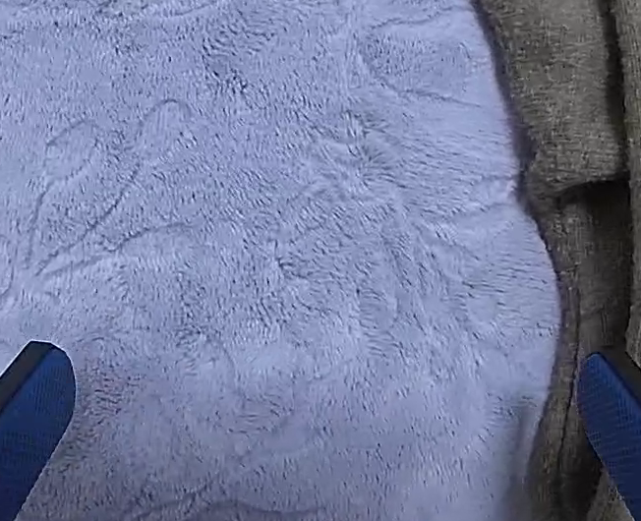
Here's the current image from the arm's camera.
### what is distance of the point at <349, 404> to the camera
Measure in centimeters. Reply in plain English.
Its depth is about 13.4 centimeters.

### what is distance of the point at <213, 225> to the camera
Measure in centimeters. Reply in plain English.
Its depth is about 13.3 centimeters.

### what is distance of the point at <439, 147> to the camera
Measure in centimeters. Reply in plain English.
Its depth is about 14.0 centimeters.

### what is distance of the point at <592, 499> to the camera
Measure in centimeters. Reply in plain English.
Its depth is about 13.1 centimeters.

